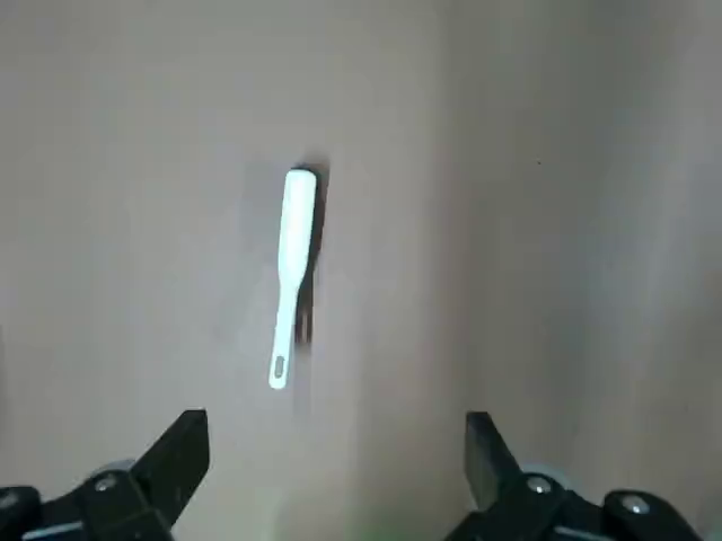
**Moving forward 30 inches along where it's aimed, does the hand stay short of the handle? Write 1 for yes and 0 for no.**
0

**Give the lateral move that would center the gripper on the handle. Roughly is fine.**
4 inches left

